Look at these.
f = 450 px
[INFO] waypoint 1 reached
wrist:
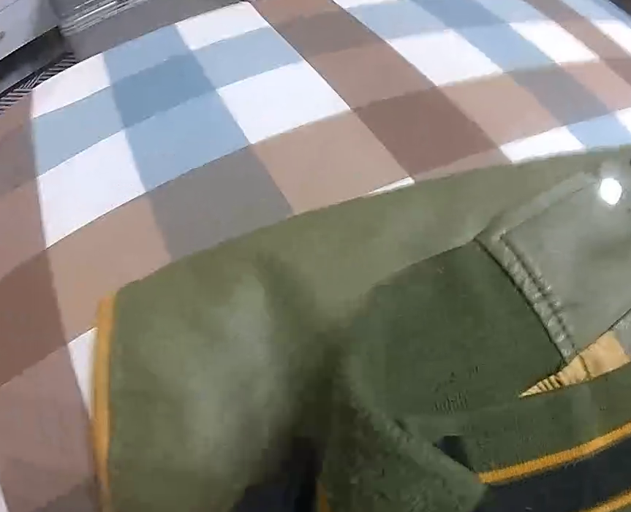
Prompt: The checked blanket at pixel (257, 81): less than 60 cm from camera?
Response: Yes.

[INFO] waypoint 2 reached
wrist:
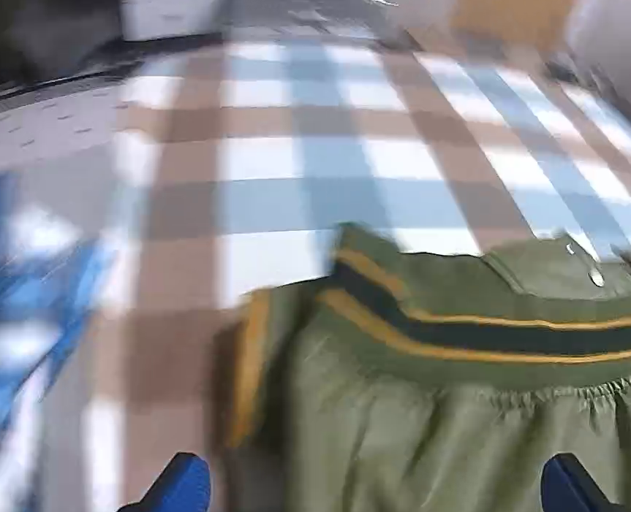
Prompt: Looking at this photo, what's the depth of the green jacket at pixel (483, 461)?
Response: Approximately 19.8 cm.

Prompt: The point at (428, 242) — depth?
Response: Approximately 33.1 cm.

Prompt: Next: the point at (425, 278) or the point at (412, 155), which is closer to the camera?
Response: The point at (425, 278).

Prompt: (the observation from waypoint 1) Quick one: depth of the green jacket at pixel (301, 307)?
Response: Approximately 15.9 cm.

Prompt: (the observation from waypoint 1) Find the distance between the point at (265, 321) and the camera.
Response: Approximately 15.9 cm.

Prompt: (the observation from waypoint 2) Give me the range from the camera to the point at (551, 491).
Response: Approximately 9.1 cm.

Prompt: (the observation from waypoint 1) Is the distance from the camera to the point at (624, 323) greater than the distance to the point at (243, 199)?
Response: No.

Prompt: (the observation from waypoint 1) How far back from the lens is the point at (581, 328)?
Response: Approximately 14.8 cm.

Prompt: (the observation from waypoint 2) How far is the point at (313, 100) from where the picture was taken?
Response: Approximately 45.7 cm.

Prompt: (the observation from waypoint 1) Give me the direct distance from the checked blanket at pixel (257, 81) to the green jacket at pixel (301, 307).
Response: Approximately 17.8 cm.

